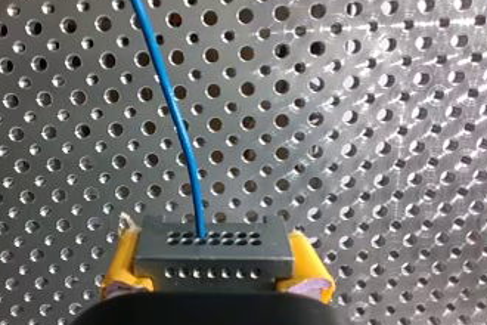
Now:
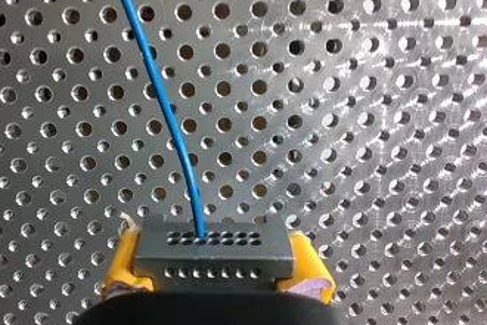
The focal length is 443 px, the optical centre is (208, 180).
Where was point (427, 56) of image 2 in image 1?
[443, 54]
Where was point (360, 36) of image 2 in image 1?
[378, 36]
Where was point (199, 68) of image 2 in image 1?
[224, 69]
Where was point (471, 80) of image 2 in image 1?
[486, 76]
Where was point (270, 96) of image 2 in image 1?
[292, 95]
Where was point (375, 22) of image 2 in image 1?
[392, 23]
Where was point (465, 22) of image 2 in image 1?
[480, 21]
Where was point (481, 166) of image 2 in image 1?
out of view
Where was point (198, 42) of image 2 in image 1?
[223, 44]
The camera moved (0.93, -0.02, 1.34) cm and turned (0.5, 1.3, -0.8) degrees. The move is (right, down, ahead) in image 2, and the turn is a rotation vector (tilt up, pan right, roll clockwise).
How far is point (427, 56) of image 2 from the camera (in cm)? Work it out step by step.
Match in image 1: (443, 54)
Lens distortion: small
Without the rotation = (443, 54) rotated by (-0.5, -1.3, 0.8) degrees = (431, 63)
Shift in y = 63 - 56 = 7 px, too small to triangulate
Estimated depth ≈ 24.4 cm
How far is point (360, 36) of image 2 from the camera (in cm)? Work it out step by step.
Match in image 1: (378, 36)
Lens distortion: small
Without the rotation = (378, 36) rotated by (-0.5, -1.3, 0.8) degrees = (368, 44)
Shift in x = 368 - 360 = 8 px, too small to triangulate
Estimated depth ≈ 24.1 cm
